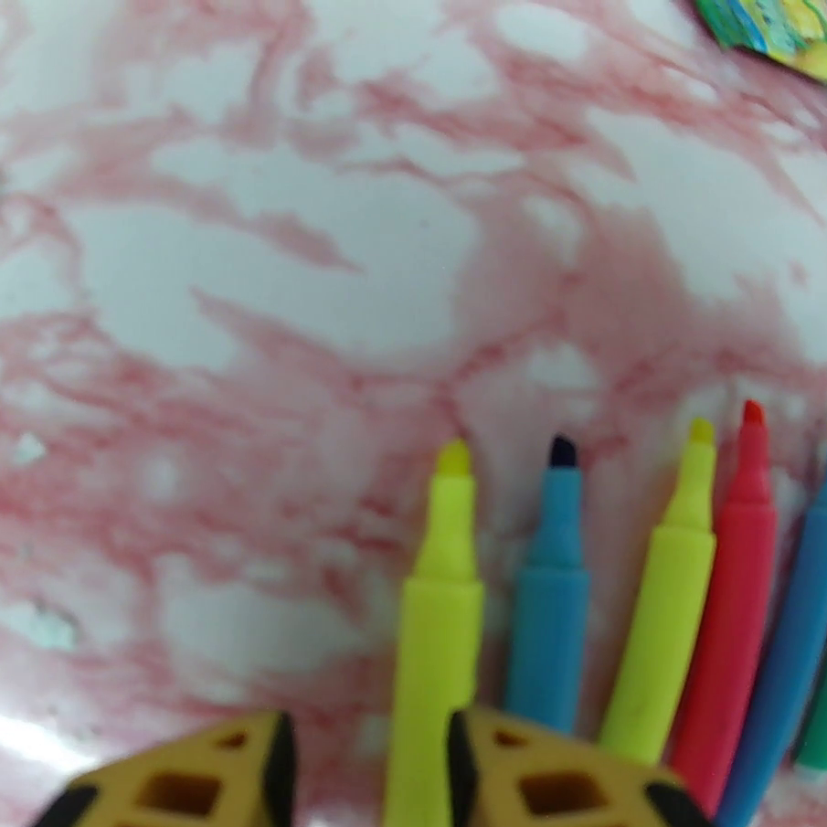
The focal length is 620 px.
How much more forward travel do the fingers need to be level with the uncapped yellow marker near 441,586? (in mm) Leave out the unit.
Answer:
25
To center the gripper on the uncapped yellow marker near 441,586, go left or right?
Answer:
right
